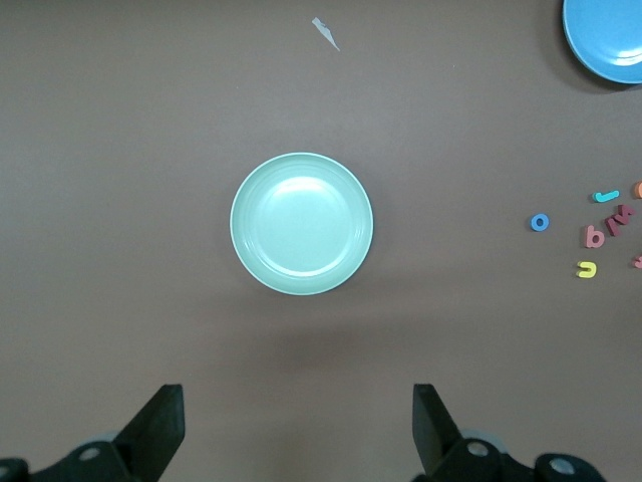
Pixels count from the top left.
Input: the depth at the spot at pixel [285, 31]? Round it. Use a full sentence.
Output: In camera coordinates, the spot at pixel [285, 31] has a depth of 53 cm.
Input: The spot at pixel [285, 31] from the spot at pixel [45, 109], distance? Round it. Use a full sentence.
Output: Taking depth into account, the spot at pixel [285, 31] and the spot at pixel [45, 109] are 36 cm apart.
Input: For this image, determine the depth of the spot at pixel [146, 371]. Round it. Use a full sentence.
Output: From the viewpoint of this photo, the spot at pixel [146, 371] is 60 cm away.
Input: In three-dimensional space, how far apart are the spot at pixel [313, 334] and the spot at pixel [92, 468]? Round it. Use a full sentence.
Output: A string stretched from the spot at pixel [313, 334] to the spot at pixel [92, 468] would measure 49 cm.
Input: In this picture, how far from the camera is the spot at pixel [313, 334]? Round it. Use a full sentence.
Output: The range from the camera to the spot at pixel [313, 334] is 58 cm.
